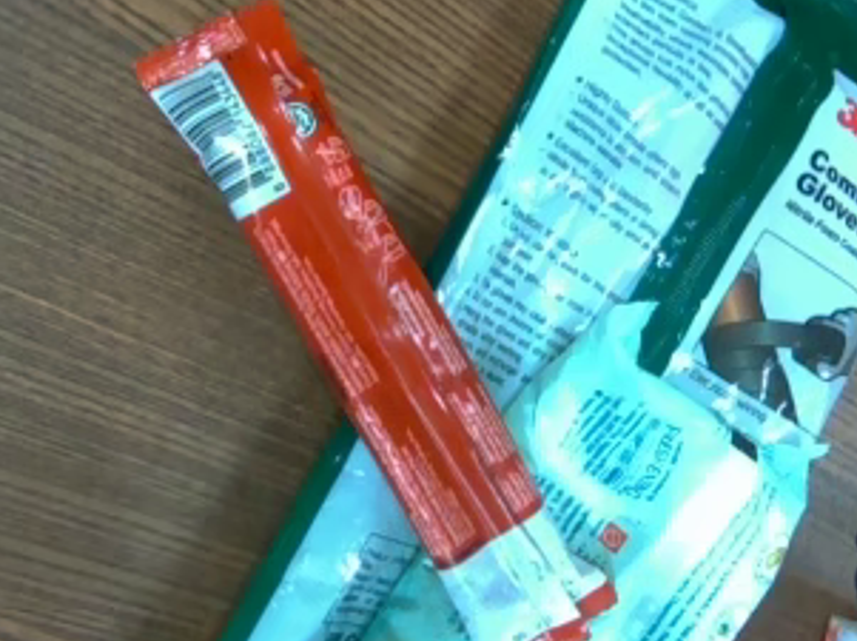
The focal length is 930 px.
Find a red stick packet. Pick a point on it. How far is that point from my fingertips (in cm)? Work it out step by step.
Where the fingertips would meet: pixel (381, 540), depth ≈ 9.5 cm
Red stick packet: pixel (232, 84), depth ≈ 19.2 cm
Forward = object depth − fingertip depth = 19.2 − 9.5 = 9.7 cm
Right of the fingertips ≈ -3.2 cm
Down from the fingertips ≈ -6.0 cm
Distance = √(forward² + right² + down²) = √(9.7² + (-3.2)² + (-6.0)²) = 11.8 cm
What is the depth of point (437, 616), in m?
0.20
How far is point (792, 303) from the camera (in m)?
0.24
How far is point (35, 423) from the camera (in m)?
0.19
